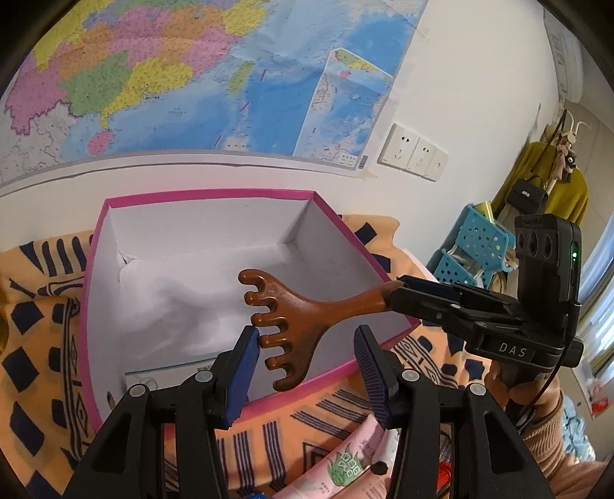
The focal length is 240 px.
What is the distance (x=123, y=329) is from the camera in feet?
0.656

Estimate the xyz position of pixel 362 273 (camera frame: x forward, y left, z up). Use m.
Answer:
(0.283, -0.067, -0.005)

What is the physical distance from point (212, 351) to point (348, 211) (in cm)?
36.3

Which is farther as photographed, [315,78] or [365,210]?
[365,210]

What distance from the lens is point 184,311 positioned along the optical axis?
0.251 metres

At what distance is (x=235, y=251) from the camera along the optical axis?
34.4 cm

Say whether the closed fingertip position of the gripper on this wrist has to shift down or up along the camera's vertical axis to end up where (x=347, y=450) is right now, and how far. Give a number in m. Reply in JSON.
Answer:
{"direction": "down", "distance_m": 0.141}

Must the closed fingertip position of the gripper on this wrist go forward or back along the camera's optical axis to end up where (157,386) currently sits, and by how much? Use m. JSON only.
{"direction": "forward", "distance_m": 0.035}

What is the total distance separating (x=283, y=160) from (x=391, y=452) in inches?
15.40

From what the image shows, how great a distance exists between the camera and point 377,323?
26.4cm

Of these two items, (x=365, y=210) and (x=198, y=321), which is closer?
(x=198, y=321)

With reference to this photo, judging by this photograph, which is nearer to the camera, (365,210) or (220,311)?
(220,311)

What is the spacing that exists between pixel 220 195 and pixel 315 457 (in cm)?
31.5

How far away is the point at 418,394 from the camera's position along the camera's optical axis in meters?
0.065

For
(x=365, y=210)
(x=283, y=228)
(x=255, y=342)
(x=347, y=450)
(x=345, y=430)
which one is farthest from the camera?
(x=365, y=210)

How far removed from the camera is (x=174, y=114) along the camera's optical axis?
0.198m

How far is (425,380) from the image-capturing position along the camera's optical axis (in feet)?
0.231

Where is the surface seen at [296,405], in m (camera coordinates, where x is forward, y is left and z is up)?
(0.222, 0.012, -0.145)

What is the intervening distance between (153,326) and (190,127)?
0.238 m

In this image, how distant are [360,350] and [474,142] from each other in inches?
28.45

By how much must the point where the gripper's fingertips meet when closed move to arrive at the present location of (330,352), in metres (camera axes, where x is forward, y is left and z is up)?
(0.154, -0.029, -0.069)

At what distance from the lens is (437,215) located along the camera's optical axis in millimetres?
666

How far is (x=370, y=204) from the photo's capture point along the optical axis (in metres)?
0.480

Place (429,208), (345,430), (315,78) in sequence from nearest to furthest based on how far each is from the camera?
(345,430)
(315,78)
(429,208)

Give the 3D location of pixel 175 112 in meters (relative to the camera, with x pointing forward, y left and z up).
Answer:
(0.197, 0.154, 0.184)

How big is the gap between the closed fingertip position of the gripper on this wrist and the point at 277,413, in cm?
14.1

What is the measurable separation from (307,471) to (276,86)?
424 millimetres
